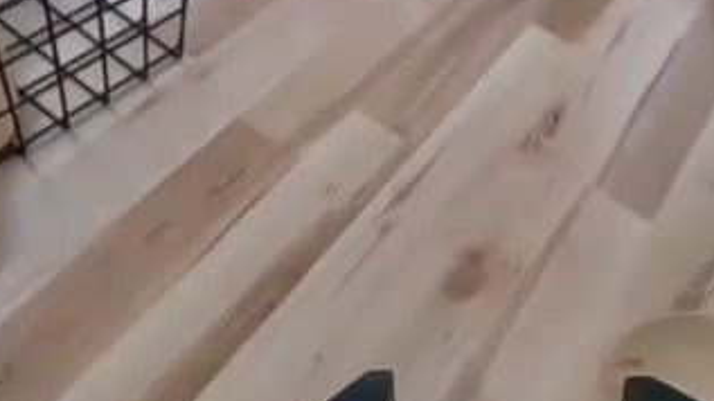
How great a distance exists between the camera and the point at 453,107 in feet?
1.50

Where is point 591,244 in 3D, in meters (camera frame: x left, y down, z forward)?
(-0.135, 0.025, 0.407)

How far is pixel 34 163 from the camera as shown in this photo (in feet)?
1.27

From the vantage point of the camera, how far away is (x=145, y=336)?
33.7 cm

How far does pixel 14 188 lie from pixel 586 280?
0.30 metres

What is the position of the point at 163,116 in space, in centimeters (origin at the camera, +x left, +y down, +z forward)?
(10.4, -4.4, 41.9)

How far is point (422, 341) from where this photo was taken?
35.4cm

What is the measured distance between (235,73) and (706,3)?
38.0 centimetres

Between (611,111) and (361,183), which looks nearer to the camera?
(361,183)

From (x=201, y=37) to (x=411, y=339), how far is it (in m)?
0.23

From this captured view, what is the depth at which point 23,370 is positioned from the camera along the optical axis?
320mm

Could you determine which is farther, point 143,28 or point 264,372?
point 143,28

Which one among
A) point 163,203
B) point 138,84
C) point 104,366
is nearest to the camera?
point 104,366

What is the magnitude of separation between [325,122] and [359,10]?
0.10m

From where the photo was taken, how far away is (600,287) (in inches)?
15.34

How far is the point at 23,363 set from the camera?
0.32m

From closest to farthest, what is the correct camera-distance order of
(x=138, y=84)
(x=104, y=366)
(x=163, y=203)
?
(x=104, y=366)
(x=163, y=203)
(x=138, y=84)

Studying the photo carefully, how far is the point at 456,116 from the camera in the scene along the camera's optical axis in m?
0.45

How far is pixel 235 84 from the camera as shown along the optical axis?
1.449ft

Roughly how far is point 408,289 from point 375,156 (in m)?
0.09

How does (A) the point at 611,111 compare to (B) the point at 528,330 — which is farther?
(A) the point at 611,111

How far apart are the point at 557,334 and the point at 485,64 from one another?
0.20 meters

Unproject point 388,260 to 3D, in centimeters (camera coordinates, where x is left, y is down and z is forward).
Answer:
(-1.7, 3.2, 38.1)
